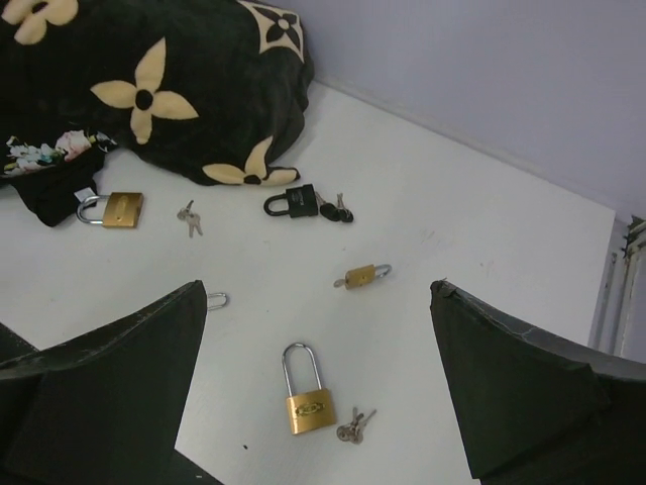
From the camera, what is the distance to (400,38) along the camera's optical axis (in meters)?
0.69

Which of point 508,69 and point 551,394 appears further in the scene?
point 508,69

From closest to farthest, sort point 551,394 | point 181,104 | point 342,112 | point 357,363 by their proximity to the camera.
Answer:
point 551,394 → point 357,363 → point 181,104 → point 342,112

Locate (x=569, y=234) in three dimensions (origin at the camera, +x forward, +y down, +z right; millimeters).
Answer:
(679, -16, 429)

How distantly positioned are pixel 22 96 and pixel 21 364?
731 mm

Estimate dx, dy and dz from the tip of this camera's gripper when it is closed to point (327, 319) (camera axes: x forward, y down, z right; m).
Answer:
(0.427, 0.094, 0.009)

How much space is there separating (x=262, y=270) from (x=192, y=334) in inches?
18.99

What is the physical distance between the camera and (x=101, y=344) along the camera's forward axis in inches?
3.42

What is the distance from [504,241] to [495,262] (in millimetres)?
46

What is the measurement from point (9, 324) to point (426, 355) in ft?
1.93

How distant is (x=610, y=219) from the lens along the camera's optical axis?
70.1 cm

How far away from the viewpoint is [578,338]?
583 millimetres

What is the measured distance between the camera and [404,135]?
2.549 feet

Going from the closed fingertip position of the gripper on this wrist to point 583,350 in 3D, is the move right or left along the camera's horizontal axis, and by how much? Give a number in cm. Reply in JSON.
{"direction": "right", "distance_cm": 5.8}

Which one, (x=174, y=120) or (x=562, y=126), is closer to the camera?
(x=174, y=120)

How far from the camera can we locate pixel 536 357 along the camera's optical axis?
0.255 ft

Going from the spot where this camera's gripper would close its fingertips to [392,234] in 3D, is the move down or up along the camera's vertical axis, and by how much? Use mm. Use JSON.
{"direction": "up", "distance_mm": 32}

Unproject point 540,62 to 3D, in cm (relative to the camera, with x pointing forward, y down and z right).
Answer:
(60.1, -28.0, 33.5)

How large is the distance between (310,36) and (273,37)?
0.489 feet

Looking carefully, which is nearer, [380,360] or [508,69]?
[380,360]

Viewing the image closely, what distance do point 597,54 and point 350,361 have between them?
1.833 ft

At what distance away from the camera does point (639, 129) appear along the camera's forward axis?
60.2 centimetres

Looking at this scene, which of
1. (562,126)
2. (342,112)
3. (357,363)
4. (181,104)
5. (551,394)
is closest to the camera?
(551,394)

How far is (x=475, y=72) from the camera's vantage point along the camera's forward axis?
26.09 inches

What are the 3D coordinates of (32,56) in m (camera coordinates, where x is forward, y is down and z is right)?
(0.576, -0.277, -0.428)

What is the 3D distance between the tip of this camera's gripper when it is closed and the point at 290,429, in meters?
0.41

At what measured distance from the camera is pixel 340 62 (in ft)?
2.57
